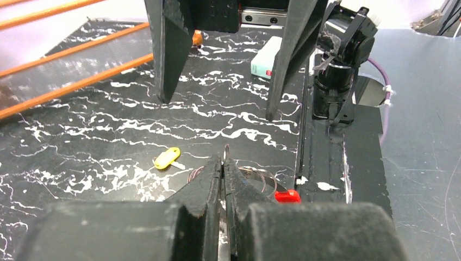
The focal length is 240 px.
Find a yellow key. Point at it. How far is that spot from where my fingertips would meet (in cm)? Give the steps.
Where the fingertips would meet: at (222, 160), depth ≈ 14.9 cm
Yellow key: at (168, 156), depth ≈ 39.1 cm
Ahead = object depth - fingertip depth = 39.1 - 14.9 = 24.2 cm
Right of the fingertips ≈ -9.3 cm
Down from the fingertips ≈ 2.1 cm
Straight-line distance = √(ahead² + right² + down²) = √(24.2² + (-9.3)² + 2.1²) = 26.0 cm
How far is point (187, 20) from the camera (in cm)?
17.8
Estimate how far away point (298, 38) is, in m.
0.131
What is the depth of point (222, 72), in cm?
52.9
